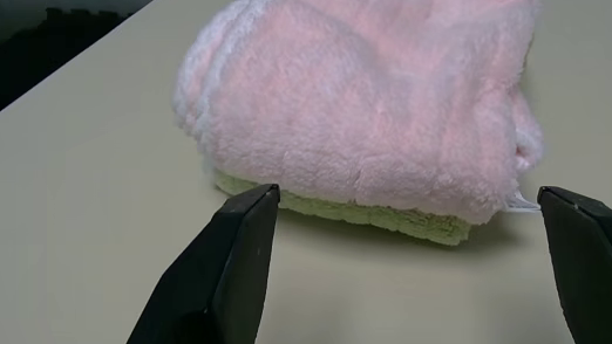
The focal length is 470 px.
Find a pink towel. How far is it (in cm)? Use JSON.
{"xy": [357, 81], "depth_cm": 16.2}
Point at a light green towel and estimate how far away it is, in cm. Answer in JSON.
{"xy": [448, 231], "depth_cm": 18.8}
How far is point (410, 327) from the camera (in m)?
0.173
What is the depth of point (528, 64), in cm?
31.8
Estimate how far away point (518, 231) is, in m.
0.208
